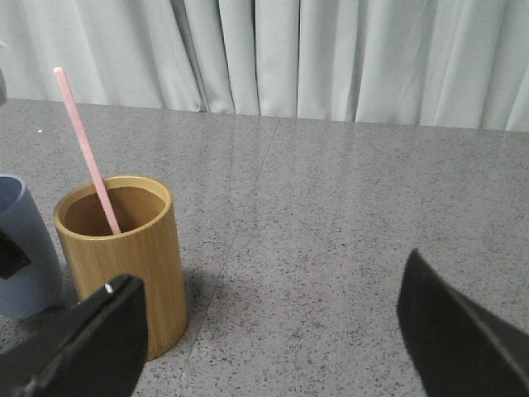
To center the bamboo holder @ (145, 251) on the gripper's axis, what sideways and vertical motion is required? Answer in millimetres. To line the gripper up with the bamboo holder @ (145, 251) in its own frame, it should move 84 mm to the left and 68 mm down.
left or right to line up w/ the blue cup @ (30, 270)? Going by the photo, left.
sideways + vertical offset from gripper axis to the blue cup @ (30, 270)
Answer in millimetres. To center the blue cup @ (30, 270) on the tool axis, the gripper moves 185 mm to the left and 101 mm down.
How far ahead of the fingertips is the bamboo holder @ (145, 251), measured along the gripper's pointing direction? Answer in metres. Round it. Around 0.15 m to go.
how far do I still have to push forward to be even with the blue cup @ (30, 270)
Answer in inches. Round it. Close to 7 in.
